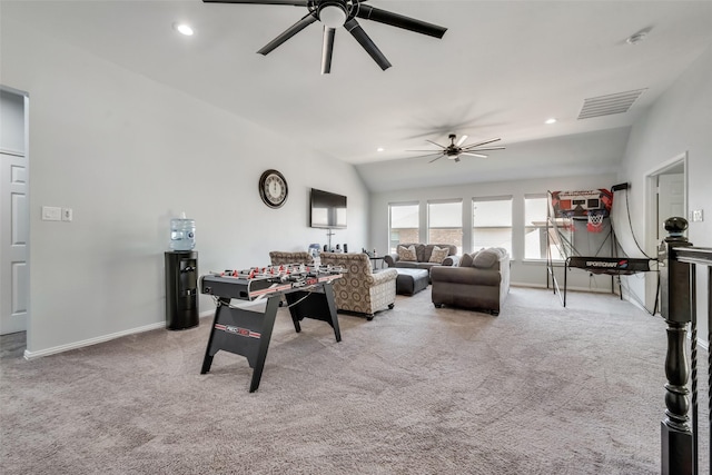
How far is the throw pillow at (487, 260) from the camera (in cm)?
409.4
